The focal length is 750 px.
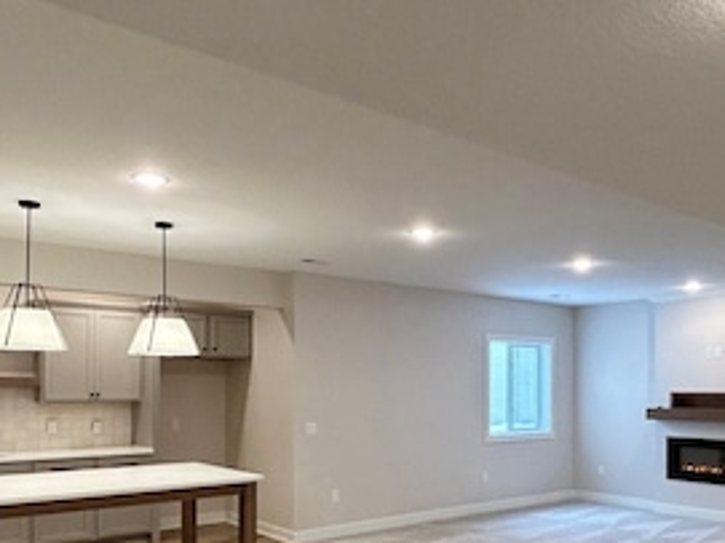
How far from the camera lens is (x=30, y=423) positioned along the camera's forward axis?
676 cm

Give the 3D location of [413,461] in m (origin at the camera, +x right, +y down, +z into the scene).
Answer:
(0.54, 2.03, 7.61)

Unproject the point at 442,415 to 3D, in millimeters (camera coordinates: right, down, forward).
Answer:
(883, 1602, 7921)

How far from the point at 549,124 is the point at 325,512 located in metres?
5.38

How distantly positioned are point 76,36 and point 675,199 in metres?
2.35

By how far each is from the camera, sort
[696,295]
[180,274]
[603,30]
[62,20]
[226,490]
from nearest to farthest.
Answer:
[603,30] → [62,20] → [226,490] → [180,274] → [696,295]

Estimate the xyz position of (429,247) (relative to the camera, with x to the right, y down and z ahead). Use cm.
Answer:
(51, -13, 558)

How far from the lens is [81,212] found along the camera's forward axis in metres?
4.68

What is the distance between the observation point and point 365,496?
7.19m

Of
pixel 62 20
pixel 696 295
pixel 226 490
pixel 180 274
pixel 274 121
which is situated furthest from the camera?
pixel 696 295

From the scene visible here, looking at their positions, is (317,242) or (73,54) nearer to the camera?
(73,54)

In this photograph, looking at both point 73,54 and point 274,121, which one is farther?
point 274,121

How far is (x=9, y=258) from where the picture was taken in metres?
5.49

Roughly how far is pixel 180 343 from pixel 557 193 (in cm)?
242

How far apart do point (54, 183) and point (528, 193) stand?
244cm

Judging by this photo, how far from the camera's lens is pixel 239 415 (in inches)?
309

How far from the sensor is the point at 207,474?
504 cm

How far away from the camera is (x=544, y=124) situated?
92.4 inches

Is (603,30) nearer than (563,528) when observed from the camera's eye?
Yes

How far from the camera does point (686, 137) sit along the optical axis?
8.09ft

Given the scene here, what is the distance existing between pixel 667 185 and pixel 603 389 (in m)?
6.45

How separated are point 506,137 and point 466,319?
5940mm

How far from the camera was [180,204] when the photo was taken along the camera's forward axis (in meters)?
4.43
